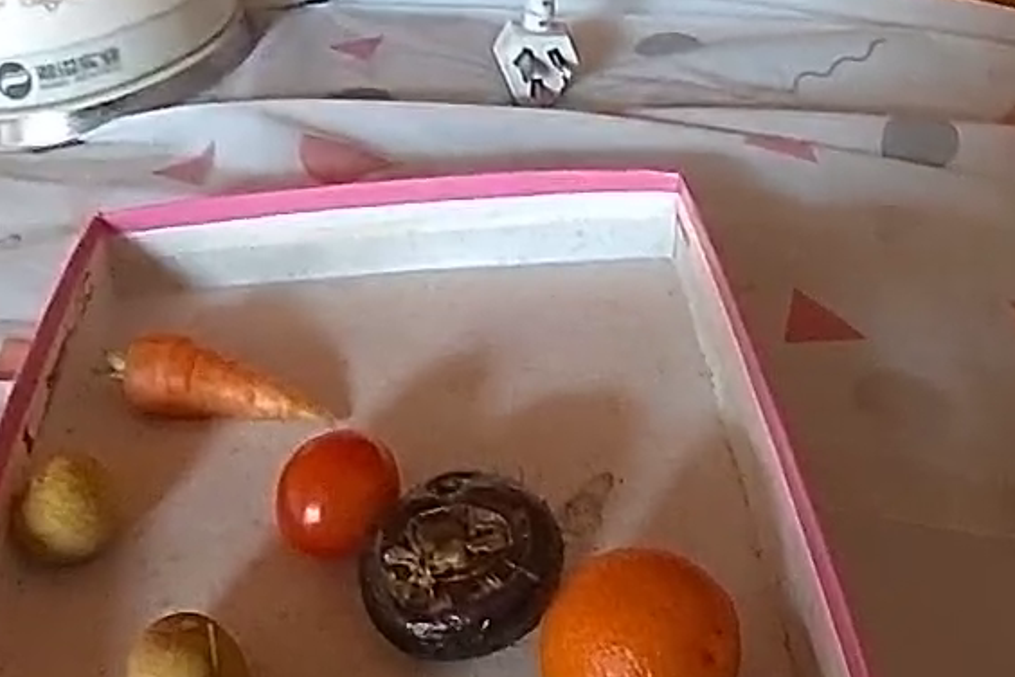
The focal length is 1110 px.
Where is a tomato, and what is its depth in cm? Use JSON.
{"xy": [337, 494], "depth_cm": 24.0}
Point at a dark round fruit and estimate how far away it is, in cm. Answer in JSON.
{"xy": [463, 566], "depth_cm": 22.6}
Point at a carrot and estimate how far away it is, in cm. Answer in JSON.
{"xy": [216, 386], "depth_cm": 27.9}
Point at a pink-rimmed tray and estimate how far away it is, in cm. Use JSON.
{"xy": [783, 476], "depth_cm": 24.1}
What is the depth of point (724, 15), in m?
0.48
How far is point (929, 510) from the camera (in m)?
0.28
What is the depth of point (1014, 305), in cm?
34.7
